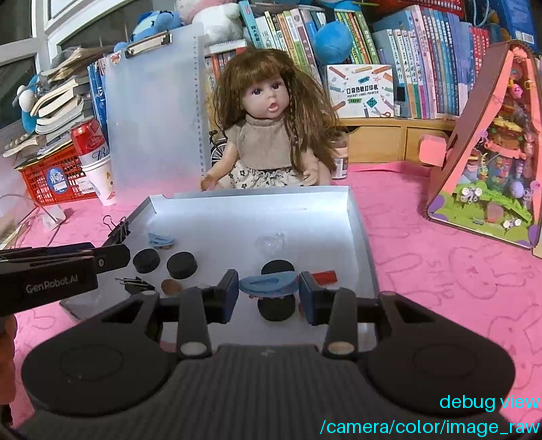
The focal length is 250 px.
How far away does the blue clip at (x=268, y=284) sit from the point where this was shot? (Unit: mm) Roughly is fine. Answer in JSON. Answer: {"estimate_mm": 148}
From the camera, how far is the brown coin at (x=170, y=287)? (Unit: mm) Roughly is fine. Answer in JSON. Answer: {"estimate_mm": 233}
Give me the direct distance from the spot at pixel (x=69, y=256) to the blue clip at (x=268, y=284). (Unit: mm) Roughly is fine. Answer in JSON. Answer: {"estimate_mm": 120}
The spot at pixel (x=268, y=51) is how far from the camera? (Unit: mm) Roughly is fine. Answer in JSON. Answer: {"estimate_mm": 297}
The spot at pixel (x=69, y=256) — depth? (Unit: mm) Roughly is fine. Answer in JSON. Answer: {"estimate_mm": 108}
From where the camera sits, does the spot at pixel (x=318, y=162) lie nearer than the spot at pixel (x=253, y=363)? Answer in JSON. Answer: {"estimate": false}
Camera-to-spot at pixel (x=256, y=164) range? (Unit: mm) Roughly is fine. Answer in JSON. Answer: {"estimate_mm": 389}
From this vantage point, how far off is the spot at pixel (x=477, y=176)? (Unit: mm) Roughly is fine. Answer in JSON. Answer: {"estimate_mm": 229}
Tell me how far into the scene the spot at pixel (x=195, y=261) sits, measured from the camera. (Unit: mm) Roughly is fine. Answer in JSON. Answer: {"estimate_mm": 270}
